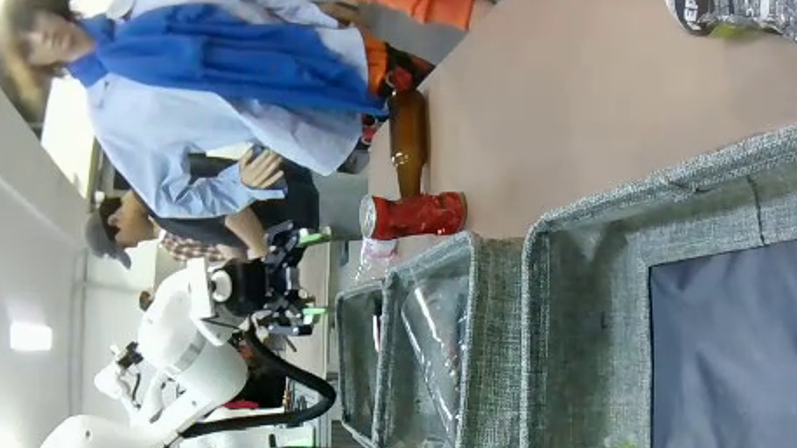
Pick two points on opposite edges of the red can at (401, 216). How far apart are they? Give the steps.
Physical size: about 12.5 cm
Edges: (361, 218), (464, 213)
Size in pixels = sqrt((464 - 361)^2 + (218 - 213)^2) = 103 px
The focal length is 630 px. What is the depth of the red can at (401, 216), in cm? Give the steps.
Distance from the camera = focal length * physical size / size in pixels = 630 * 12.5 / 103 = 76.5 cm
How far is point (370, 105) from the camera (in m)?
1.243
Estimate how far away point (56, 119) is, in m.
4.797
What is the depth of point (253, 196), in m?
1.346
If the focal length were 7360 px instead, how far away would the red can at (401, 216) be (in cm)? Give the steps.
Distance from the camera = focal length * physical size / size in pixels = 7360 * 12.5 / 103 = 893.2 cm
